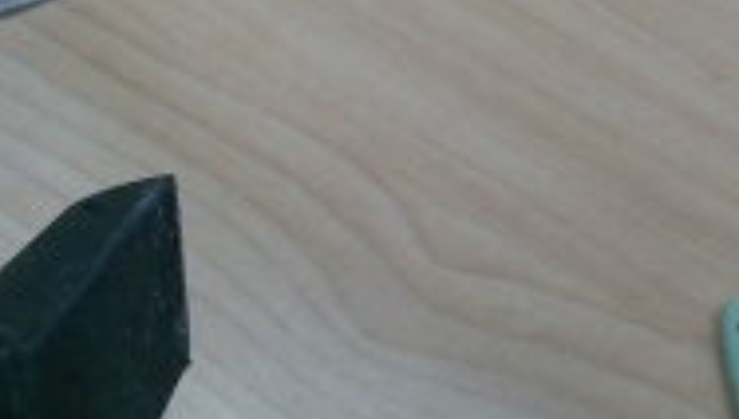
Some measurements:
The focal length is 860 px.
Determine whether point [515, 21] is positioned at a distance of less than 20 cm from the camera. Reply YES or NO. NO
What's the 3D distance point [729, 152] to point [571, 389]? approx. 8.4 cm
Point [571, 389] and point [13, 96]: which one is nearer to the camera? point [571, 389]
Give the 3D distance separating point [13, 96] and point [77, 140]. approx. 2.2 cm
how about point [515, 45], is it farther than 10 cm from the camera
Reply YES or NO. YES
